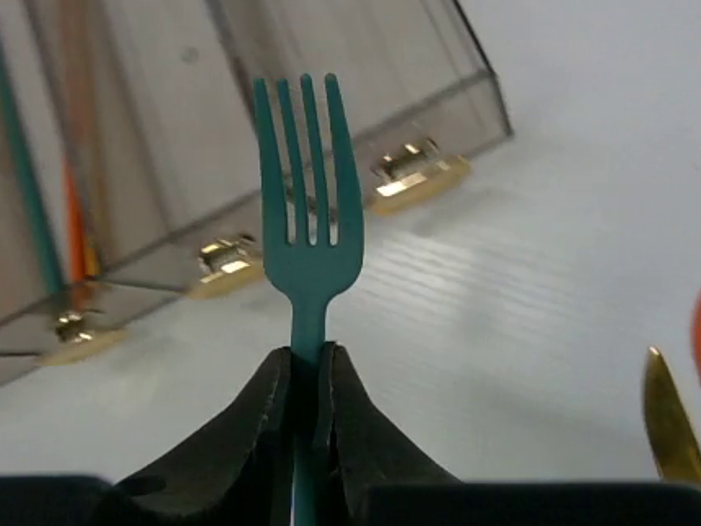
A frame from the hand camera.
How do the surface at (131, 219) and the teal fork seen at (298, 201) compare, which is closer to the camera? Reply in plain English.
From the camera's viewpoint, the closer of the surface at (131, 219) and the teal fork seen at (298, 201) is the teal fork seen at (298, 201).
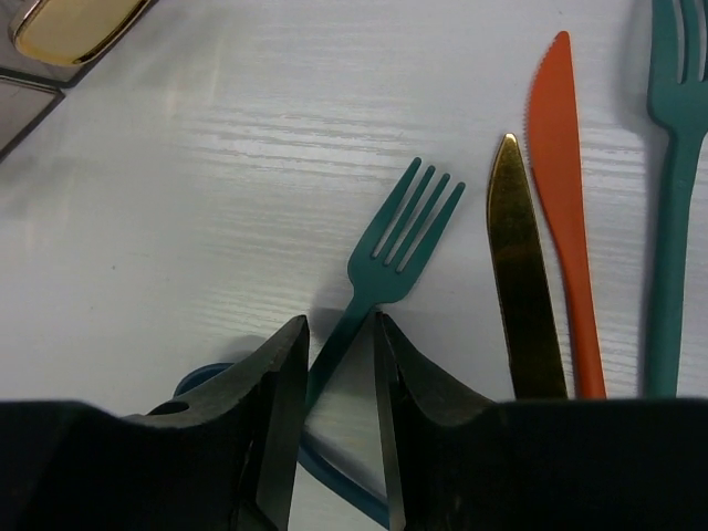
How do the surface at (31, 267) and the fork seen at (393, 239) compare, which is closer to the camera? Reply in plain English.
From the camera's viewpoint, the closer of the surface at (31, 267) and the fork seen at (393, 239) is the fork seen at (393, 239).
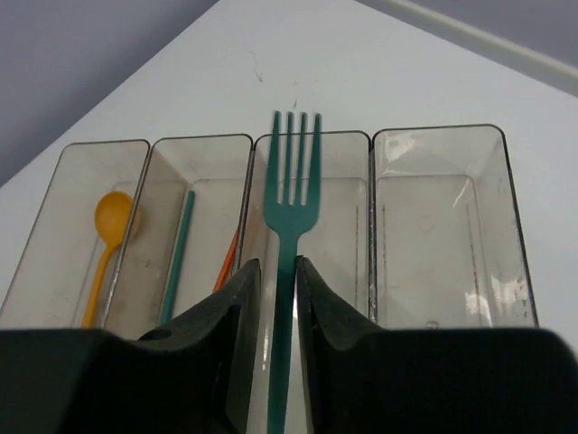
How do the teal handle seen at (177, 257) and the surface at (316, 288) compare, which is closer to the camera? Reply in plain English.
From the camera's viewpoint, the closer of the teal handle seen at (177, 257) and the surface at (316, 288) is the surface at (316, 288).
